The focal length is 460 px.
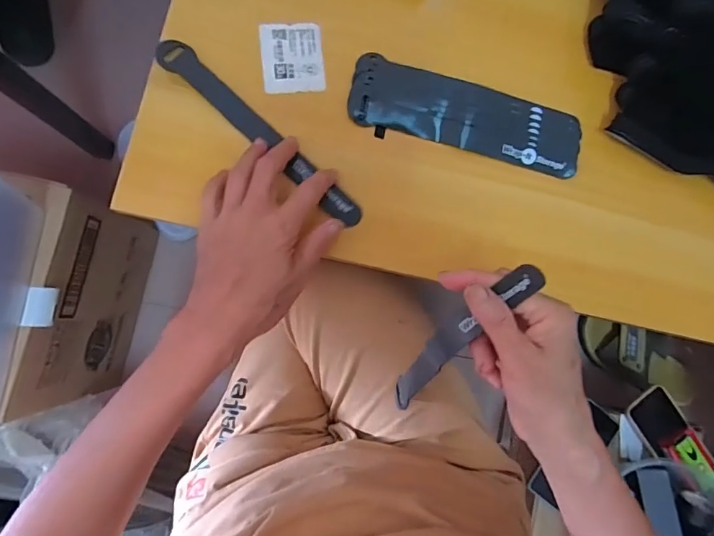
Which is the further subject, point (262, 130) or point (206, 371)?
point (262, 130)

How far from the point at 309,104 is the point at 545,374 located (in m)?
0.275

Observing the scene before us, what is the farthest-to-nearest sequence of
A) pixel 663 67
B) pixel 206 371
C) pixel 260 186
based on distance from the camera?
pixel 663 67, pixel 260 186, pixel 206 371

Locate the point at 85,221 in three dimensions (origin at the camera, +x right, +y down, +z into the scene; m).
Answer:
(-0.343, -0.059, 0.617)

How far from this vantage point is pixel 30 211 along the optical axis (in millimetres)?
543

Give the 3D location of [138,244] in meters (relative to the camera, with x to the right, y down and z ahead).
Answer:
(-0.350, -0.038, 0.777)

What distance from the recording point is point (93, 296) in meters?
0.680

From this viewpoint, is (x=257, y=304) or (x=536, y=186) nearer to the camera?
(x=257, y=304)

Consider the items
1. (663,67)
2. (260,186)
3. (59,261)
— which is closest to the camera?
(260,186)

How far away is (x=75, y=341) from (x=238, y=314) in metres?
0.479

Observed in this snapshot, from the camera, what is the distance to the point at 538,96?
44.9cm

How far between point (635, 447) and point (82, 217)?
2.799 ft

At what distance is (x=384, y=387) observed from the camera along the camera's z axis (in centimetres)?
40.8

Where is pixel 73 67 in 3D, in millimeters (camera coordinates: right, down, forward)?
(-520, -370, 897)

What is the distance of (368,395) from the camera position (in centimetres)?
41.8

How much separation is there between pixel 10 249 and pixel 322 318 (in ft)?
1.156

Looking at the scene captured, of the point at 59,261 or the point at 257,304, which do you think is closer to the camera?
the point at 257,304

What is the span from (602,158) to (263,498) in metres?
0.400

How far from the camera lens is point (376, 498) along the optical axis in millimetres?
343

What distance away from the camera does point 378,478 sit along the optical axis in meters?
0.356

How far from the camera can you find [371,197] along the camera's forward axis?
38.0 centimetres

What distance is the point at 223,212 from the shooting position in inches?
12.90

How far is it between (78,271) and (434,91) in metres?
0.515
